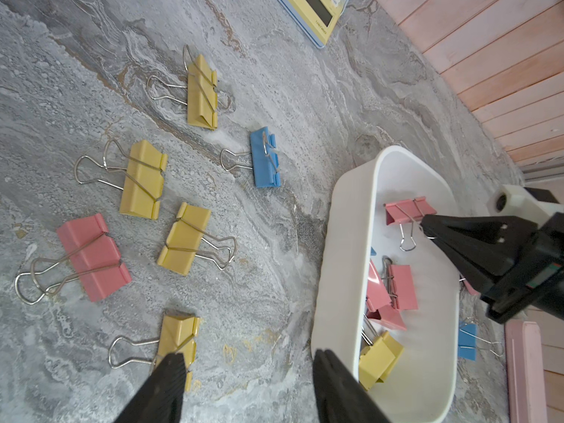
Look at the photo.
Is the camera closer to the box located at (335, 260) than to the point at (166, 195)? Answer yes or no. No.
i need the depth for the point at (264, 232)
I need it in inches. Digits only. 9.6
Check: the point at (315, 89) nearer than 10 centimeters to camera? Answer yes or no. No.
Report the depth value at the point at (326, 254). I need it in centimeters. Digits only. 27.1
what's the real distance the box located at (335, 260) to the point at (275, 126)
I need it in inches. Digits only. 5.6
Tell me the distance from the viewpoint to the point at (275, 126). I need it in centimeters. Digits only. 26.7
